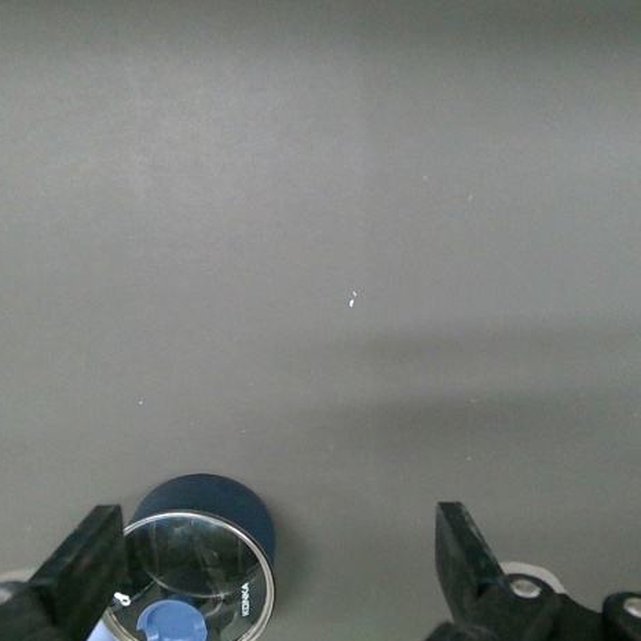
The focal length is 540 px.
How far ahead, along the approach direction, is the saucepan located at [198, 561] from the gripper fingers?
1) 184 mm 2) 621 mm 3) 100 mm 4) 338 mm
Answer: 4)
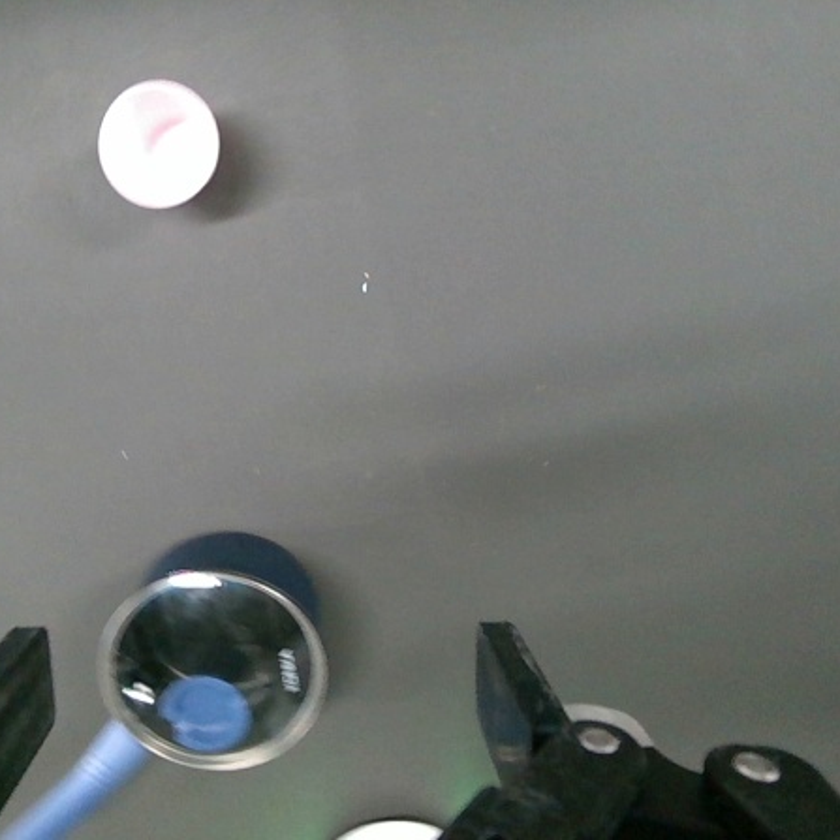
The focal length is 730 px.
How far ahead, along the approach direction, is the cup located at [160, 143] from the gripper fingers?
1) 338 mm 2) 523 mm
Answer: 1)
